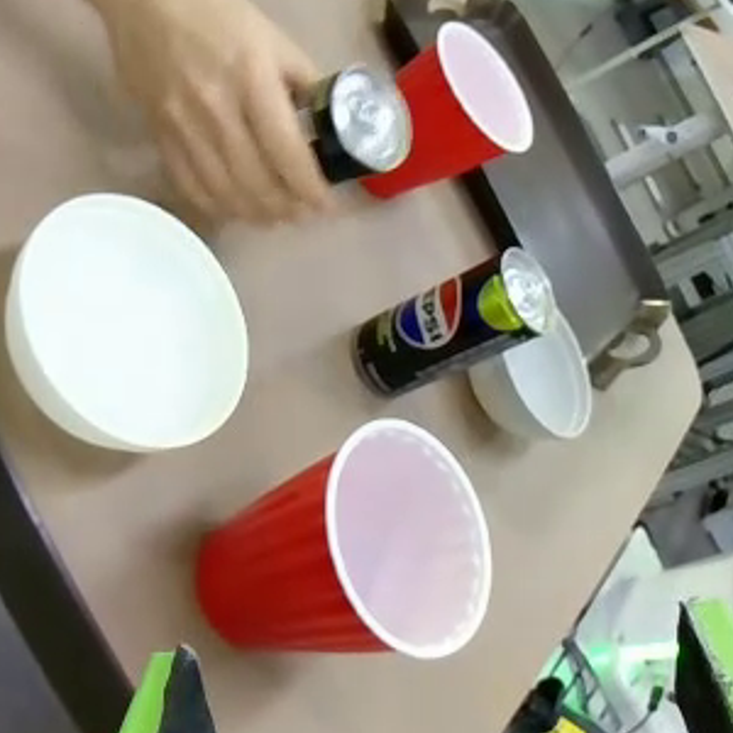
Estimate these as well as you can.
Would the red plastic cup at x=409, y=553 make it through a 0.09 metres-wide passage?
No
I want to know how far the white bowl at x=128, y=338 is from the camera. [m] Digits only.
0.346
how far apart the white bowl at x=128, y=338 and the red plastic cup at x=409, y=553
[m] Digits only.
0.155
